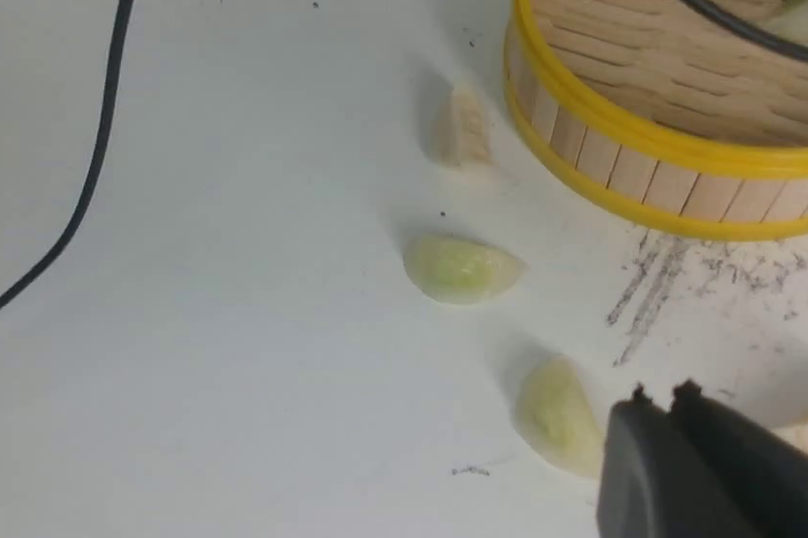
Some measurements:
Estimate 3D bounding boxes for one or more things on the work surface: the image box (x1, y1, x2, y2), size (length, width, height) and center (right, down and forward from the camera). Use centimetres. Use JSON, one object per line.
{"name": "beige food piece", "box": [403, 235, 525, 304], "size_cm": [5.8, 2.7, 2.4], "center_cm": [2.8, 0.3, 43.9]}
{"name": "beige food piece", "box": [434, 85, 494, 169], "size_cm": [4.0, 2.9, 2.2], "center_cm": [3.0, -7.8, 48.7]}

